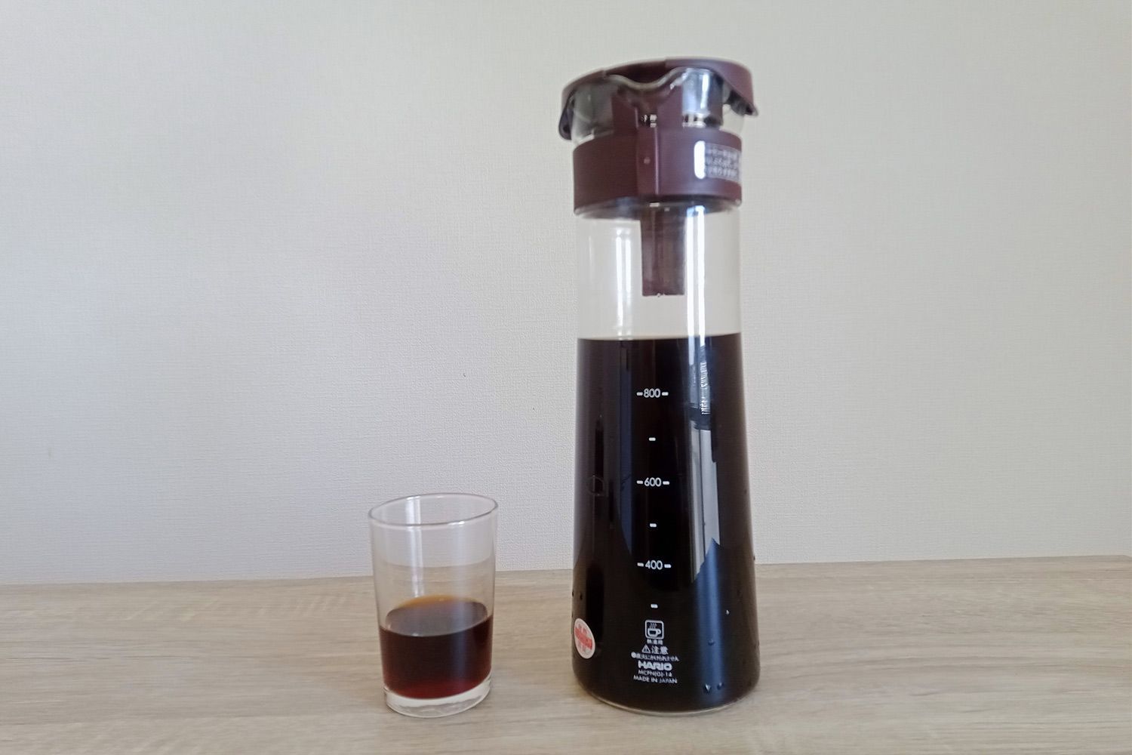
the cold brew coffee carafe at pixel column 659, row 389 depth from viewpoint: 459 millimetres.
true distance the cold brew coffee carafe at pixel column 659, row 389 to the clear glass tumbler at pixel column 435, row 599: 153 millimetres.
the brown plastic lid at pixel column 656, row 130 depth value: 433 millimetres.
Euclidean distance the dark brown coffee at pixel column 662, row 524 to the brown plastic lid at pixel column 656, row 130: 173 millimetres.
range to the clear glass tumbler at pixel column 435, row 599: 500 millimetres.
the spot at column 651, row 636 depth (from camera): 462 millimetres.
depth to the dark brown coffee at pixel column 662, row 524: 461 millimetres.
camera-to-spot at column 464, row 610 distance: 493 millimetres.
